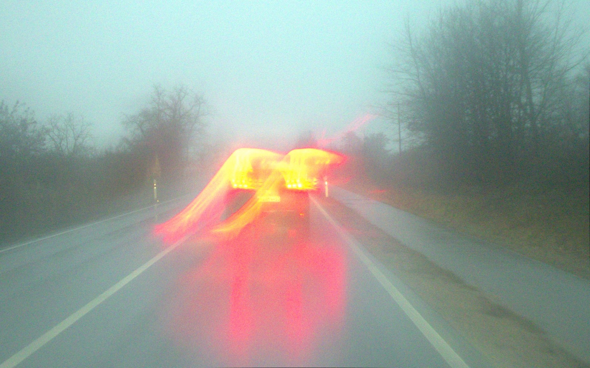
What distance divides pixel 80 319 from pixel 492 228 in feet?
66.0

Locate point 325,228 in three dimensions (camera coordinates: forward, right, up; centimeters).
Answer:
(2071, 63, -95)

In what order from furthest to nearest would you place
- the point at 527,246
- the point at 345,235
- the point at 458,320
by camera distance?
the point at 527,246 → the point at 345,235 → the point at 458,320

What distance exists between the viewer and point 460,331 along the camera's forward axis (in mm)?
10212

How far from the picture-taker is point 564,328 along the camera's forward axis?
1110cm

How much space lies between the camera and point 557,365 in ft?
29.6

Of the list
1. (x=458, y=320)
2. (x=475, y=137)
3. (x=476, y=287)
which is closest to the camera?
(x=458, y=320)

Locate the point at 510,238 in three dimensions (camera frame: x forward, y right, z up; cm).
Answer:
(2487, 514, -137)

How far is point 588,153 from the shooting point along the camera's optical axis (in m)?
42.1

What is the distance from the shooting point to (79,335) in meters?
9.49

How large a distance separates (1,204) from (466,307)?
2525 centimetres

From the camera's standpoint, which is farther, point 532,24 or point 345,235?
point 532,24

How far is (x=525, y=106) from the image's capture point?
170ft

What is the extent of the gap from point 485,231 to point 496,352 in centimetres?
1971

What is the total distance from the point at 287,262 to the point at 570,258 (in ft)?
17.8

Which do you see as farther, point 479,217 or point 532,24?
point 532,24

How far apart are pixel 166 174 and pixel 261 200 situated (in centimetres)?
3182

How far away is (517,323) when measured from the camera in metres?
11.3

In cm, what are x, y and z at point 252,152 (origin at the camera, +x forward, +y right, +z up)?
(2082, -81, 55)

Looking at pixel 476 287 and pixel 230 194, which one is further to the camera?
pixel 230 194

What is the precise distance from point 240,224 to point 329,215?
1771mm

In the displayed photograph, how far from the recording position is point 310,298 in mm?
20852

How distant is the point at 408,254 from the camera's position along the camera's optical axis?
65.3ft
